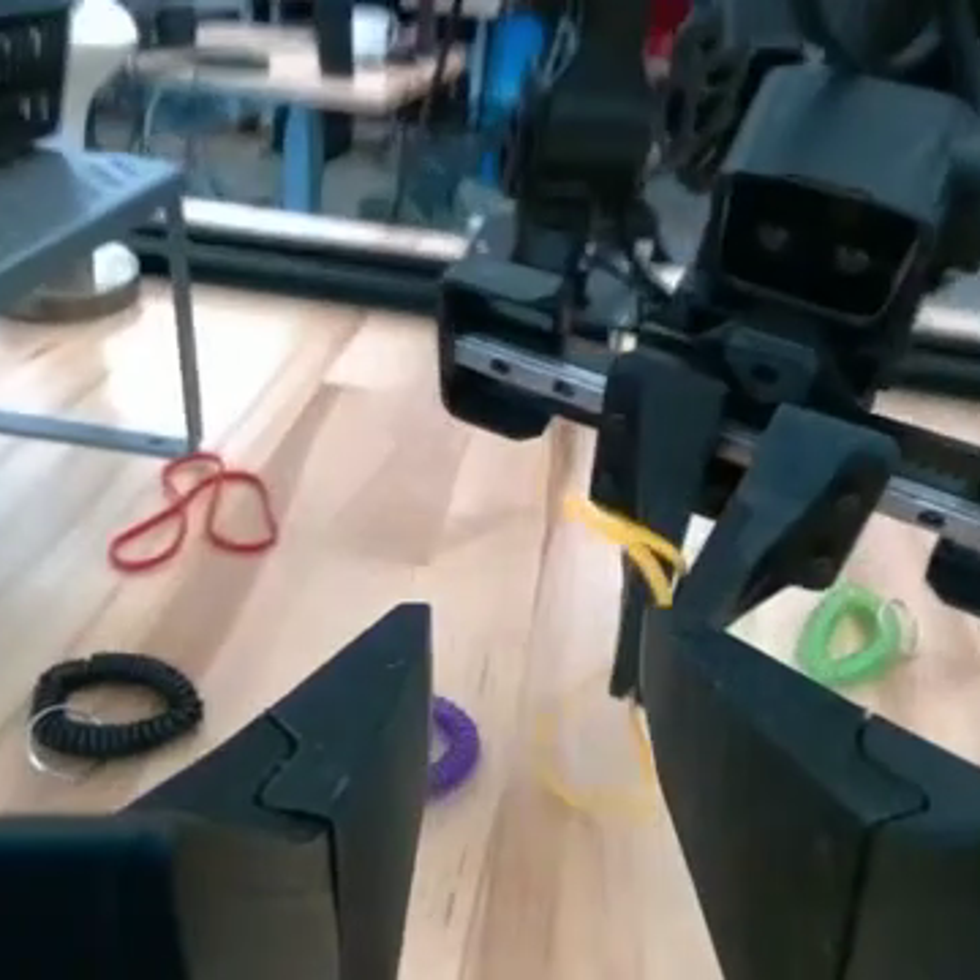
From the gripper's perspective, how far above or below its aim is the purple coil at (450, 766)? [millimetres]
123mm down.
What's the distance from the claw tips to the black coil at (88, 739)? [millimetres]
Approx. 215mm.
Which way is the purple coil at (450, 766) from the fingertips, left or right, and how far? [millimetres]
14mm to the left.
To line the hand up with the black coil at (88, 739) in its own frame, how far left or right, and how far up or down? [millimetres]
127mm to the left / 109mm down.
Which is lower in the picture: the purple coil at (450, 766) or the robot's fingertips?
The purple coil at (450, 766).
